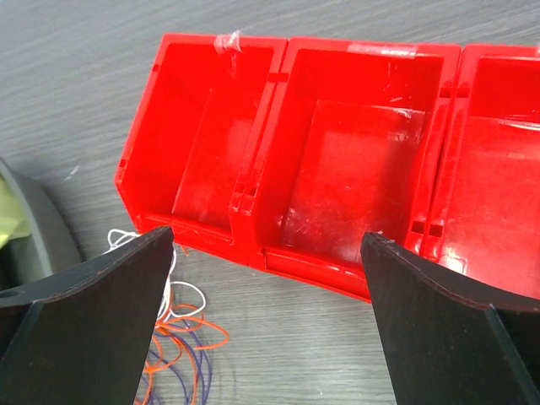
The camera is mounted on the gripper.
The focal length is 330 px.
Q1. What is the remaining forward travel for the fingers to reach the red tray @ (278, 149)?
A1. Around 111 mm to go.

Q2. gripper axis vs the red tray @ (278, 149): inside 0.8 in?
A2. No

